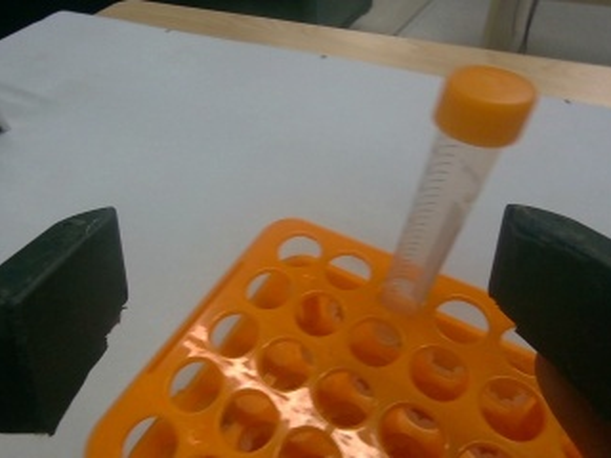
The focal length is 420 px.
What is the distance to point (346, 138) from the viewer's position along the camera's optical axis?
0.997 feet

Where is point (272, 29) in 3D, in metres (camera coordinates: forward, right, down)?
(0.486, -0.040, -0.235)

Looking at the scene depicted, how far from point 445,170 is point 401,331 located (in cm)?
6.3

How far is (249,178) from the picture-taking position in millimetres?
282

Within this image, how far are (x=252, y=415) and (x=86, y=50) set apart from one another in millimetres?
461

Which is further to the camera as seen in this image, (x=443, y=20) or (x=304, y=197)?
(x=443, y=20)

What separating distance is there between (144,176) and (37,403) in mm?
249

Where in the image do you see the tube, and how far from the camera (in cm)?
(457, 180), 11.3 cm

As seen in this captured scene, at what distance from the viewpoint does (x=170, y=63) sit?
404 millimetres

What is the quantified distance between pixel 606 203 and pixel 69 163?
35.9 cm

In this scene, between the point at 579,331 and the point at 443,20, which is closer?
the point at 579,331

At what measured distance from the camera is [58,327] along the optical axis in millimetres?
66

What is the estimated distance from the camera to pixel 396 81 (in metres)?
0.350

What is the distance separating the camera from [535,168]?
26.8 cm

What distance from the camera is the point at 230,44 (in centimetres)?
42.3

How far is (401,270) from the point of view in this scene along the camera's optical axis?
144 mm

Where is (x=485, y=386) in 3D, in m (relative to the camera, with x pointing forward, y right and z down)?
(0.135, 0.057, 0.050)
